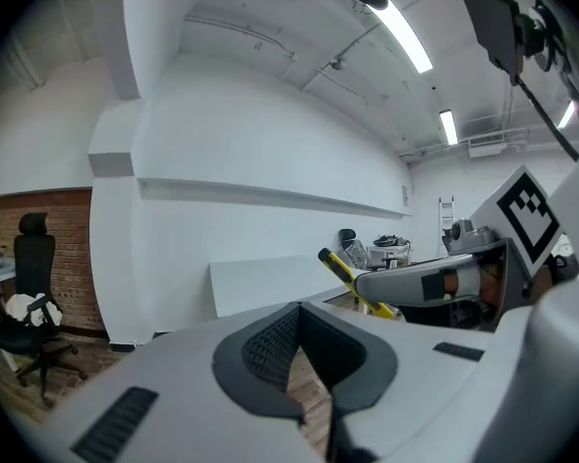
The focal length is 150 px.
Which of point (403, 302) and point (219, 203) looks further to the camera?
point (219, 203)

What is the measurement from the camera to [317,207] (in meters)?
1.967

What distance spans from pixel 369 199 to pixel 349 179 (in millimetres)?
587

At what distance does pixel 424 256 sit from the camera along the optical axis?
332.2 cm

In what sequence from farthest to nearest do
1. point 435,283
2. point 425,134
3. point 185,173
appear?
point 425,134, point 185,173, point 435,283

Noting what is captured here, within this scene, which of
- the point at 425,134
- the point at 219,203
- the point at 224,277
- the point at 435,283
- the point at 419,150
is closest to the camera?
the point at 435,283

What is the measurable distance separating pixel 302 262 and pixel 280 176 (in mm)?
915

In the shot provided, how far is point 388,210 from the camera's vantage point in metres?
2.756

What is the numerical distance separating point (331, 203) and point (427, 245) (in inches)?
138.07

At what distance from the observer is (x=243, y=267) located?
1216 millimetres

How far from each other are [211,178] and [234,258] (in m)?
0.783

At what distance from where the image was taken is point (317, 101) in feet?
6.044

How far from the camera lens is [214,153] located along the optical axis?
3.990ft

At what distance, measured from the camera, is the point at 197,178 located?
45.37 inches

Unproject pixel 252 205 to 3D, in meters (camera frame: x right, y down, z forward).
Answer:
(-0.383, -0.271, 1.546)

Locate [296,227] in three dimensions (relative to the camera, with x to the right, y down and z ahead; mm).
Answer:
(78, -48, 1807)

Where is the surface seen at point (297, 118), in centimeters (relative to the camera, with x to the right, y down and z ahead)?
(8.2, -145.1, 166.0)

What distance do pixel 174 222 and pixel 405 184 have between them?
4.840 metres

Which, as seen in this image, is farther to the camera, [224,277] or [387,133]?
[387,133]

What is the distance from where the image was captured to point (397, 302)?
0.104 meters

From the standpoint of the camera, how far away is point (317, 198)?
1928 mm

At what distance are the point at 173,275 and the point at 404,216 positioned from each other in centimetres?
480.7

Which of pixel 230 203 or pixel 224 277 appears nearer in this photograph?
pixel 224 277
